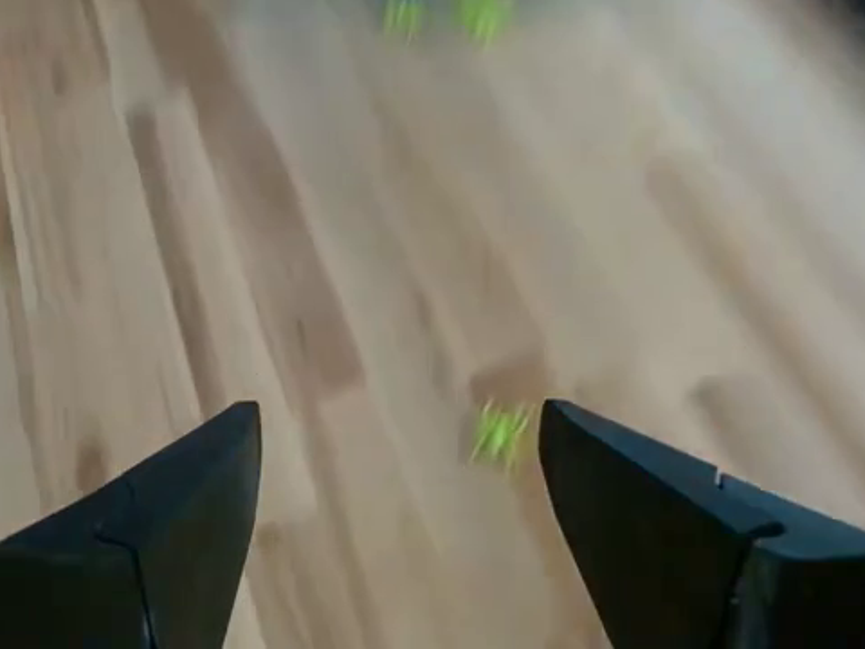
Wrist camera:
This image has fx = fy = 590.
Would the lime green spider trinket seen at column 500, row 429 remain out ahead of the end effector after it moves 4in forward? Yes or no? Yes.
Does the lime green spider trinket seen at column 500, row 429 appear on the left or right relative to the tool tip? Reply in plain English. For alignment with the lime green spider trinket seen at column 500, row 429, the direction of travel is right.
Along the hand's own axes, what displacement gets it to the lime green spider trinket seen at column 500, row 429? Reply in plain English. In the end effector's own frame, reaching the lime green spider trinket seen at column 500, row 429 takes a move of 2.3in right, 3.5in down and 5.8in forward.
